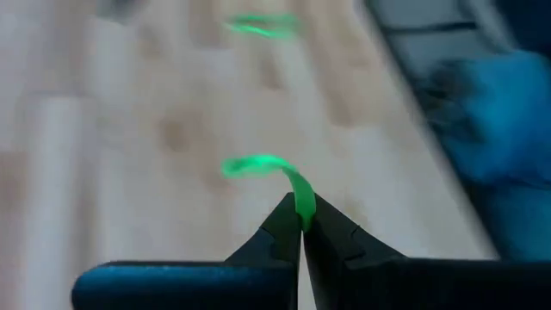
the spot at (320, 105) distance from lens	11 in
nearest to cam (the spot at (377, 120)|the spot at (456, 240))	The spot at (456, 240)
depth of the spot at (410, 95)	12 in
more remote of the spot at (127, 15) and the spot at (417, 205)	The spot at (127, 15)
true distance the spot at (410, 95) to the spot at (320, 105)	4 in
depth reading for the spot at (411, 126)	11 in
